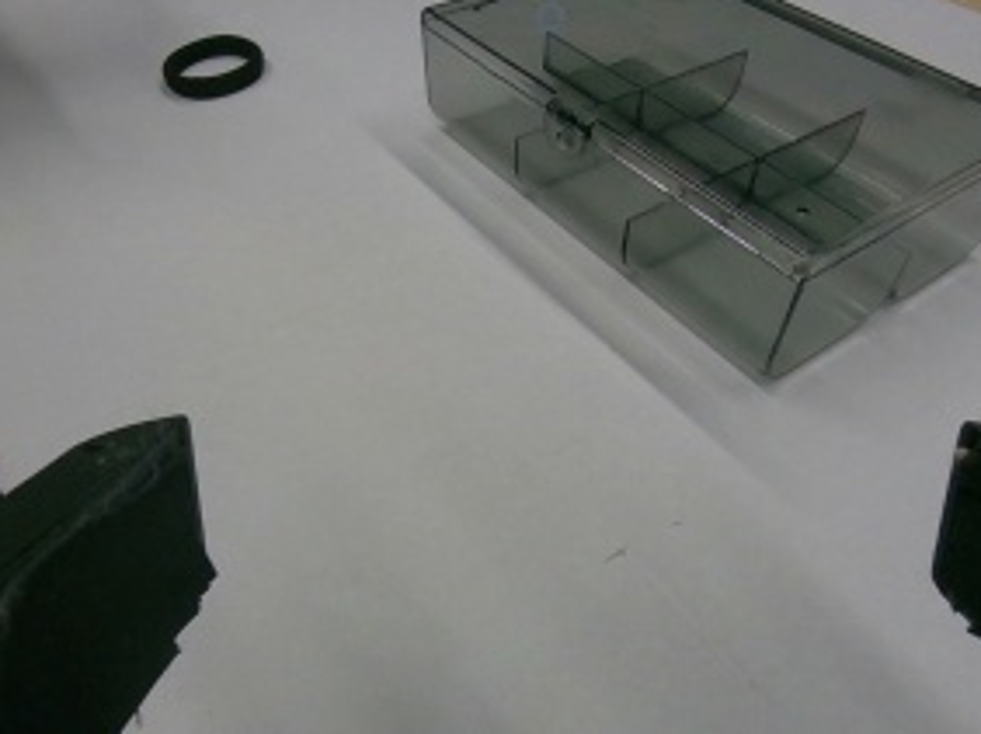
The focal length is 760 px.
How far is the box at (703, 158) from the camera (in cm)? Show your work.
Physical size ≈ 20.7 cm
Edges: (421, 34), (946, 266)
Apparent size = √((946 − 421)² + (266 − 34)²) = 574 px
Distance from the camera = focal length × physical size / apparent size = 760 × 20.7 / 574 = 27.4 cm
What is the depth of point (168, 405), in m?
0.218
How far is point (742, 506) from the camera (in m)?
0.198
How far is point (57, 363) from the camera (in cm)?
22.9
